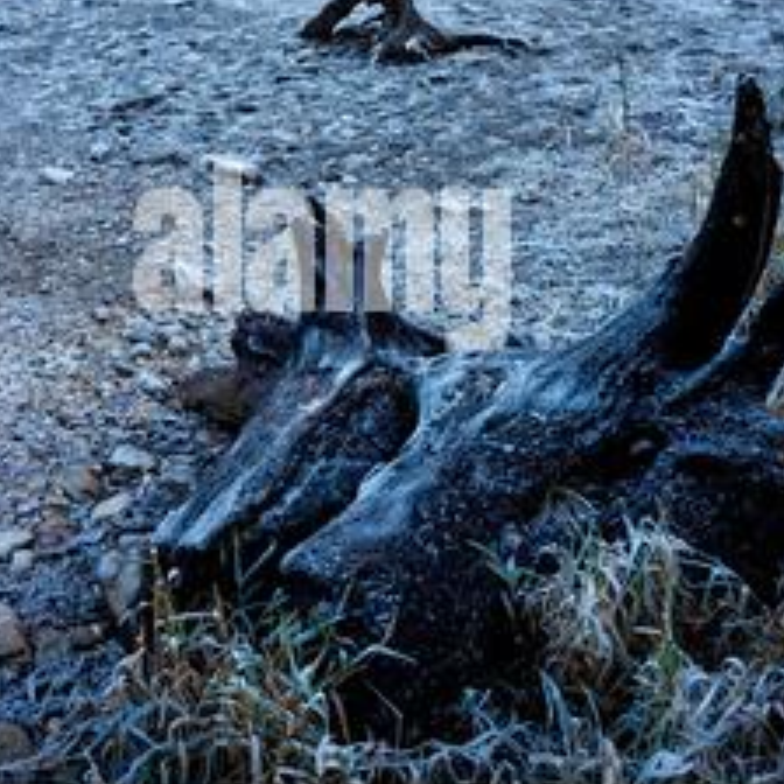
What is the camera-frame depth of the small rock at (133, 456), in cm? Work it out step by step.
Edge pixels: (105, 461), (156, 466)
Physical size across the line of sight ~ 11.3 cm
Size in the image = sqrt((156 - 105)**2 + (466 - 461)**2) = 51 px
Focal length ~ 1130 px
Depth = focal length * physical size / size in the image = 1130 * 11.3 / 51 = 250.4 cm
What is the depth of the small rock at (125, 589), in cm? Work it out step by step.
Edge pixels: (122, 547), (122, 623)
Physical size across the line of sight ~ 14.2 cm
Size in the image = 623 - 547 = 76 px
Depth = focal length * physical size / size in the image = 1130 * 14.2 / 76 = 211.1 cm
